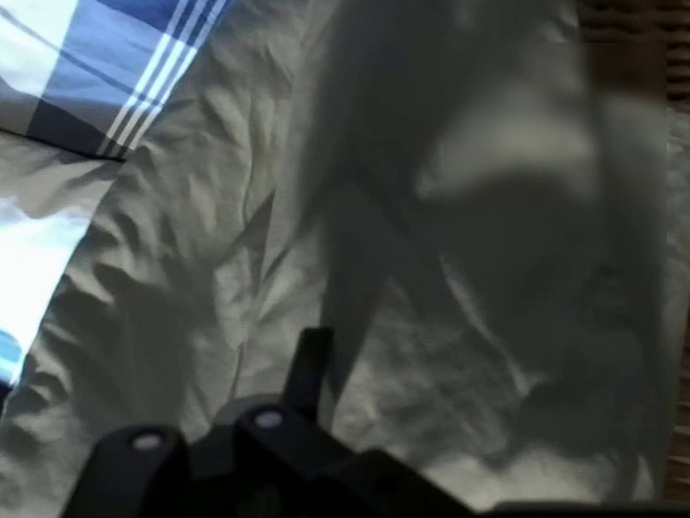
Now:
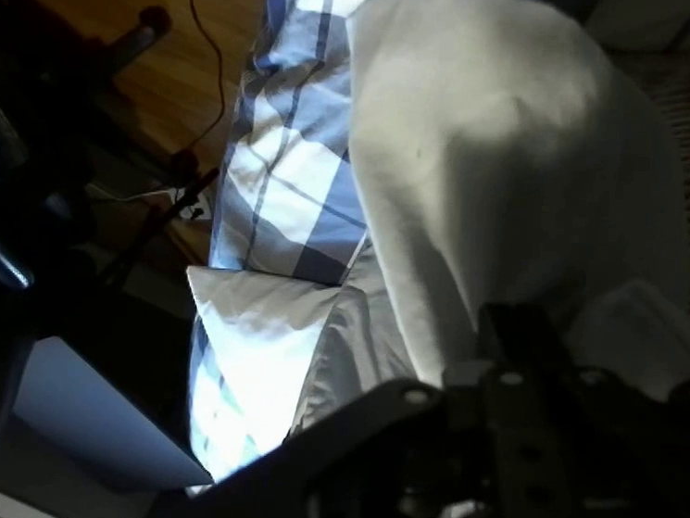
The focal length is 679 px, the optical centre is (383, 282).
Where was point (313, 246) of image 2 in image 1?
[53, 101]
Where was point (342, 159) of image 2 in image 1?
out of view
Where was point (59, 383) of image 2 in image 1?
out of view
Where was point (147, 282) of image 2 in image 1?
out of view
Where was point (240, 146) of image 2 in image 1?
out of view
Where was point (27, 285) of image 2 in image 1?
out of view
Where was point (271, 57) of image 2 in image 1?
out of view
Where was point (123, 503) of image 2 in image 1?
out of view
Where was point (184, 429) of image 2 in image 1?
out of view
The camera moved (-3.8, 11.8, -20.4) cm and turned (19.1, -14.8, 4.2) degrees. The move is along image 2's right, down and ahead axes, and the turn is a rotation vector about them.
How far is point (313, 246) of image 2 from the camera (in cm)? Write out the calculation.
In image 1: (53, 101)
Lens distortion: small
Without the rotation = (53, 101) rotated by (-19.1, 14.8, -4.2) degrees = (253, 354)
Shift in y = 354 − 246 = 108 px
Pixels from centre = 354 − 282 = 72 px
Depth = (focal length × move down − pixels from centre × move ahead) / shift = (679 × 11.8 − 72 × (-20.4)) / 108 = (8012.2 − (-1468.8)) / 108 = 9481 / 108 = 87.8 cm
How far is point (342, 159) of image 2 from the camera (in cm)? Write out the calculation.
In image 1: out of view, so can't triangulate
Estimated depth ≈ 76.4 cm
